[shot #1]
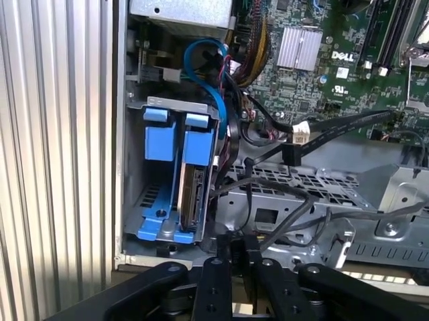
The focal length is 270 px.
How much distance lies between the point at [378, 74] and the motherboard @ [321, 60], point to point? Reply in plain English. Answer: Just about 2.7 inches.
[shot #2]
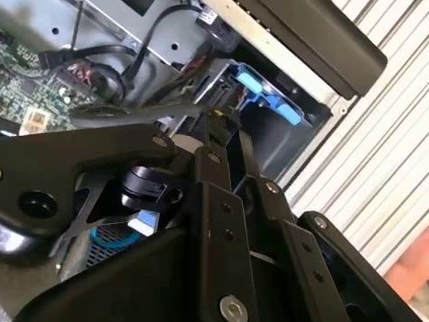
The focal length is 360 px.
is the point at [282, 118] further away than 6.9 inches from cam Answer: Yes
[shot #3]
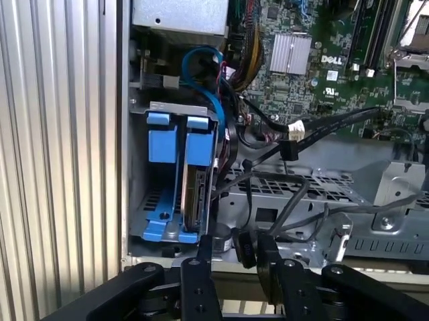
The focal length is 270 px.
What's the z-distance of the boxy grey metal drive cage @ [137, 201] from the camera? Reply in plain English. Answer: 10.7 inches from the camera.
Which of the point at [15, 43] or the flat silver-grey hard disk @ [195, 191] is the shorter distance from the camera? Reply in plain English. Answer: That's the flat silver-grey hard disk @ [195, 191].
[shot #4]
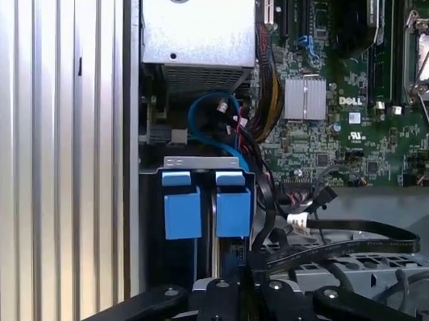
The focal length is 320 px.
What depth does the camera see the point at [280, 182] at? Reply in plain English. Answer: 12.9 inches or so.
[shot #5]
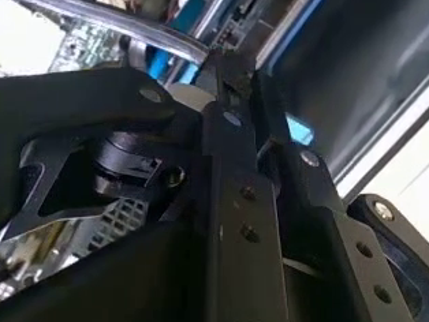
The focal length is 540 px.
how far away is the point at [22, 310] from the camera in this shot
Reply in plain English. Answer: That's 2.6 inches.
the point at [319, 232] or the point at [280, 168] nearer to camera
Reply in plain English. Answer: The point at [319, 232] is in front.
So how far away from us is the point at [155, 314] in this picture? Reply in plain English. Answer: I'd say 2.9 inches.
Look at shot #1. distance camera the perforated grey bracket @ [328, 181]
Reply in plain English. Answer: 13.7 inches or so.
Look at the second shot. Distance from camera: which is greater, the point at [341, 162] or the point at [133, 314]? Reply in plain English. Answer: My answer is the point at [341, 162].
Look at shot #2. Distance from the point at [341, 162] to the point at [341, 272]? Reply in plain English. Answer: Best guess: 13.0 inches.
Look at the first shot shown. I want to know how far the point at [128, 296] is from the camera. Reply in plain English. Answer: About 3.5 inches from the camera.
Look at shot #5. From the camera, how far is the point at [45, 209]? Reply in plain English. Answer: Depth: 3.8 inches.
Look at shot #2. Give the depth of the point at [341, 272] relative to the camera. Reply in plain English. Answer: It's 4.1 inches away.
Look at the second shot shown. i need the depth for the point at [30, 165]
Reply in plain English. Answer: I'd estimate 2.9 inches.
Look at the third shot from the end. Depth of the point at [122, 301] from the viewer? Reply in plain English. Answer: 3.6 inches.
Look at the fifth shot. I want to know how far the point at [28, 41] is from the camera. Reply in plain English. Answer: It's about 12.7 inches away.
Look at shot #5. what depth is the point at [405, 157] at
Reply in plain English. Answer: 14.5 inches from the camera.
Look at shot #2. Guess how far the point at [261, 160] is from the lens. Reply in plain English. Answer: Depth: 10.5 inches.
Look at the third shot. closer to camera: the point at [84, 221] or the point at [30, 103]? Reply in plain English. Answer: The point at [30, 103] is nearer.
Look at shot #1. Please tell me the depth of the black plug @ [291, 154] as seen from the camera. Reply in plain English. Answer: Close to 6.6 inches.
